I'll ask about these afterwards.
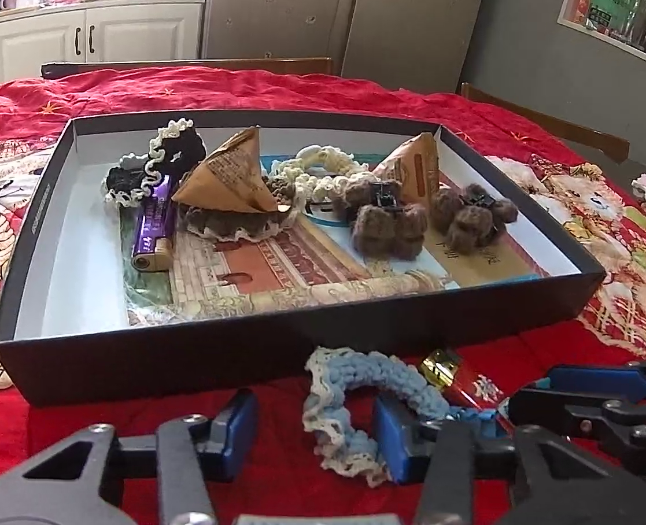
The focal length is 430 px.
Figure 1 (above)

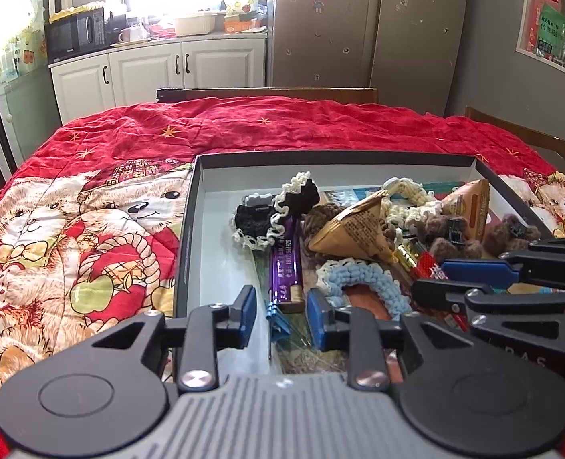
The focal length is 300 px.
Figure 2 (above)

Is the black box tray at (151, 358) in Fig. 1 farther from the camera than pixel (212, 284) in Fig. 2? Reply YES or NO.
NO
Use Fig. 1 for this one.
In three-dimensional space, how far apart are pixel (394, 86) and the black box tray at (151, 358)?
around 147.4 cm
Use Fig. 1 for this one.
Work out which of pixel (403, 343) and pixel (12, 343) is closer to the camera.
pixel (12, 343)
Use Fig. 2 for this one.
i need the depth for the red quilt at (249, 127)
around 38.3 cm
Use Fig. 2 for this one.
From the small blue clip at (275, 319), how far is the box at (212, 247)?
around 8.8 cm
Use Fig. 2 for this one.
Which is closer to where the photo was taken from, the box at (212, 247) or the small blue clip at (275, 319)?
the small blue clip
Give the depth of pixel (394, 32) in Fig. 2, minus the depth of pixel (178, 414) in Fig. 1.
89.3 cm
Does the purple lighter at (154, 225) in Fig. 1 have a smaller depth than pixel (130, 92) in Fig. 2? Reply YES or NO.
YES
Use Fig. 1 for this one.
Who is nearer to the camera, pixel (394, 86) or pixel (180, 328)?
pixel (180, 328)
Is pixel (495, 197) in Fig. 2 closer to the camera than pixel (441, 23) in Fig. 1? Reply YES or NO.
YES
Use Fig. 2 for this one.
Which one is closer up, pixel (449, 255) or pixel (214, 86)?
pixel (449, 255)
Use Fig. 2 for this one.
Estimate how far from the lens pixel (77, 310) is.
around 17.1 cm
